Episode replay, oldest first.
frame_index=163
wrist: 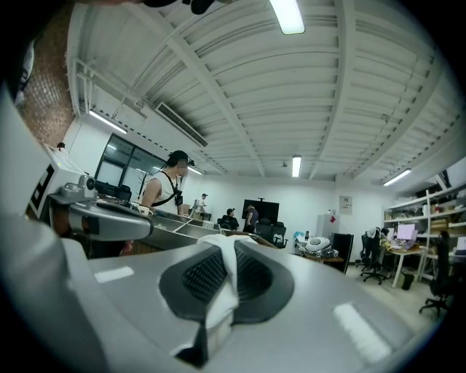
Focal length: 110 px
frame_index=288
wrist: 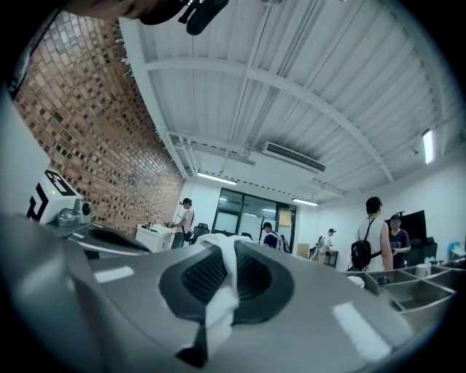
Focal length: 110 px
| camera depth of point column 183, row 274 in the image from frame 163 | 4.9 cm |
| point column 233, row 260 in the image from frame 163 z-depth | 8.5 cm |
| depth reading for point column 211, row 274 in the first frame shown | 7.1 cm |
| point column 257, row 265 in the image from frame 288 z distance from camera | 6.7 cm |
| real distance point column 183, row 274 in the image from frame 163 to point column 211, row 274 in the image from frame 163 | 3.1 cm |
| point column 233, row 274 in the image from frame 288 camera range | 8.0 cm |
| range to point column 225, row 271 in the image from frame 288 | 8.2 cm |
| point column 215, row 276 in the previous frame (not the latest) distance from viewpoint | 7.5 cm |
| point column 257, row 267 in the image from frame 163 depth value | 6.7 cm |
